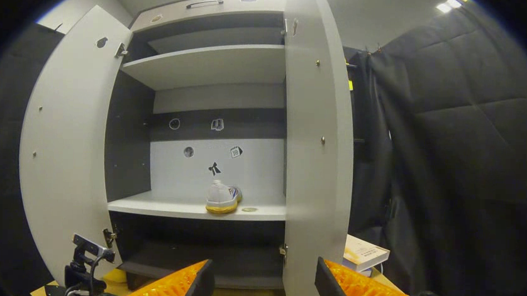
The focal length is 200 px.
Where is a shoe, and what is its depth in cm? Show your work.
Position in the image: (223, 200)
Edges: (208, 193), (236, 205)
Size in pixels = √((236 − 208)² + (205 − 193)²) = 30 px
Real size ≈ 6.4 cm
Distance from the camera = focal length × real size / size in pixels = 200 × 6.4 / 30 = 42.7 cm
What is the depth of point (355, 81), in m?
0.974
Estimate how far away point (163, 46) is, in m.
0.484
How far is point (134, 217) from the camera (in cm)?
52.1
